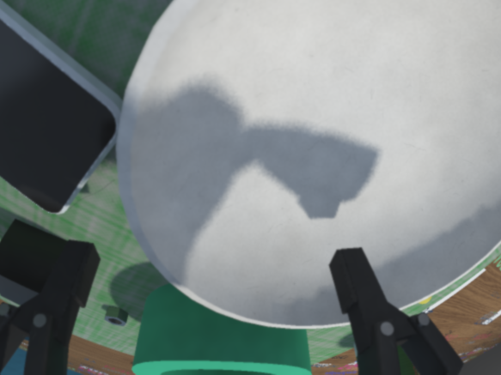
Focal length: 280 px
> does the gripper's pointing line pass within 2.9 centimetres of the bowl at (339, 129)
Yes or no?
no
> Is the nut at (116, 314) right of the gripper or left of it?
left
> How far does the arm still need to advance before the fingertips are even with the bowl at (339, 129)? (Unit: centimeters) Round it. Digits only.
2
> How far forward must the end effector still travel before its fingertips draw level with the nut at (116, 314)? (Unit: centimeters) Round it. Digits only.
2
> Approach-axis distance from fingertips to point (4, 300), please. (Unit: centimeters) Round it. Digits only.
3
